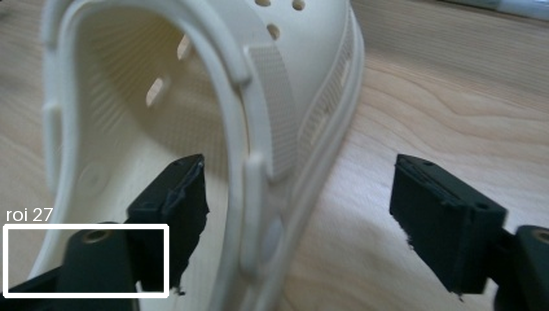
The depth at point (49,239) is 15.6 centimetres.
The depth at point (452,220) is 6.8 centimetres.
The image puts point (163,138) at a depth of 17.9 centimetres.
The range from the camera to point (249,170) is 9.5 centimetres.
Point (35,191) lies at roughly 18.6 centimetres from the camera.
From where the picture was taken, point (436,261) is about 7.5 centimetres away.
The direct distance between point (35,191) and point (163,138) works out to 9.5 centimetres.
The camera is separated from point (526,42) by 16.1 centimetres.
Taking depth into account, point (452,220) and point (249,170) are 6.0 centimetres apart.
